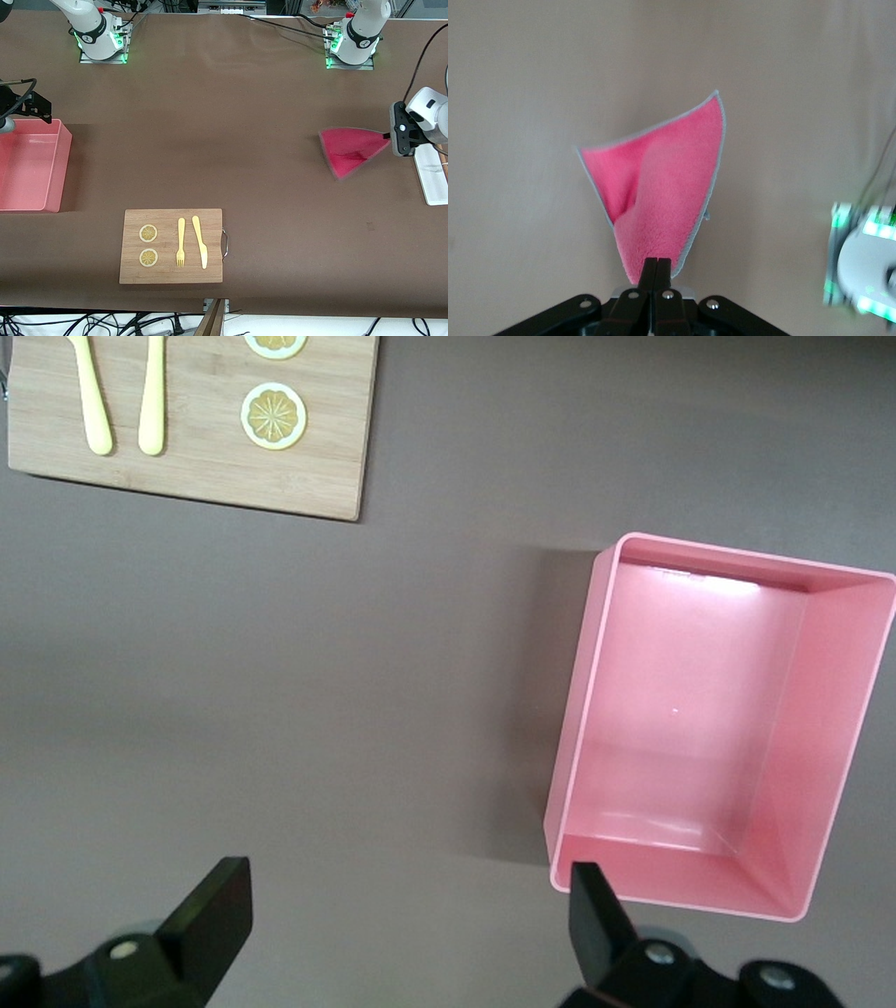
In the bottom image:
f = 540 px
the bin at (x=672, y=755) depth estimate	56.8cm.
depth to point (x=134, y=421)	50.3cm.
measured depth of point (x=646, y=857)	55.9cm.
point (x=278, y=781) distance from lens	57.5cm.
nearest to cam (point (x=283, y=367)|point (x=35, y=762))	Point (x=283, y=367).
point (x=843, y=526) depth estimate	52.7cm.
est. distance the bin at (x=672, y=755) to point (x=134, y=421)	62.4cm.
